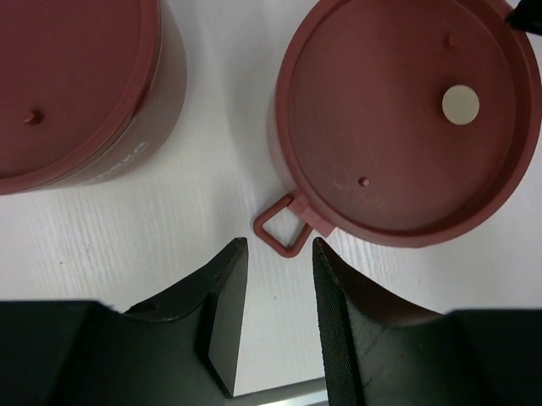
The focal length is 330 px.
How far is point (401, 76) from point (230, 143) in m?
0.116

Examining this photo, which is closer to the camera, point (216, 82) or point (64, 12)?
point (64, 12)

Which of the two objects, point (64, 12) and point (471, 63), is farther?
point (471, 63)

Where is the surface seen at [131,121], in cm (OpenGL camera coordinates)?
(-6.0, 3.5, -13.8)

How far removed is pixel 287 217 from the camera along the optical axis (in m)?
0.239

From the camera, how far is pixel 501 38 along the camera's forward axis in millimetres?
179

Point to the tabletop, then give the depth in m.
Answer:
(203, 220), 0.234 m

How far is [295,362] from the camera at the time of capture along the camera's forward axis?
24.8 centimetres

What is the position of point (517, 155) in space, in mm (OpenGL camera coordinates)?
(134, 27, -180)

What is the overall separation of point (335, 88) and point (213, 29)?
0.349ft

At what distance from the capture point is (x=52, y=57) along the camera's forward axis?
132 mm

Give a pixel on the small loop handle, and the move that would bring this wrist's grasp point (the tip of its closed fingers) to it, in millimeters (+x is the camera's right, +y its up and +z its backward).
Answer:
[283, 232], offset (5, -2, -90)

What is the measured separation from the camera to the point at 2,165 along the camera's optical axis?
132 mm

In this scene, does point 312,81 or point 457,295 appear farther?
point 457,295

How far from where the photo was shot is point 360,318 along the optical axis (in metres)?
0.063

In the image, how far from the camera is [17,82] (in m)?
0.132

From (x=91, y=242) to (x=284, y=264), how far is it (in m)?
0.136

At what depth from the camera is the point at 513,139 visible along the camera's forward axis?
0.183 meters

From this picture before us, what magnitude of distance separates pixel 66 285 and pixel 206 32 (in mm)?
200
